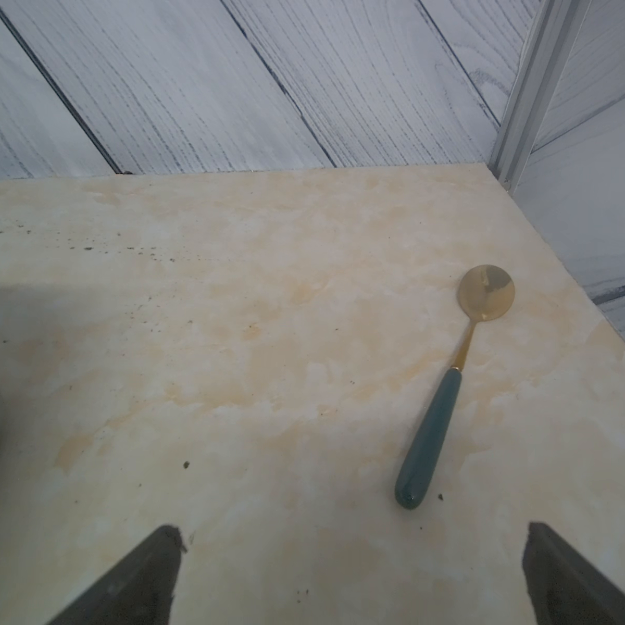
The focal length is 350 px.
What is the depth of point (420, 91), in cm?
36.6
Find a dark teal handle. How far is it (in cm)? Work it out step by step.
Position in the image: (425, 448)
Edge pixels: (404, 507), (453, 367)
Apparent span = √((453 - 404)² + (507 - 367)²) = 148 px
Physical span ≈ 8.4 cm
Depth = focal length · physical span / apparent span = 350 · 8.4 / 148 = 19.9 cm
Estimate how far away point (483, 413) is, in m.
0.212
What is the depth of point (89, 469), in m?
0.179
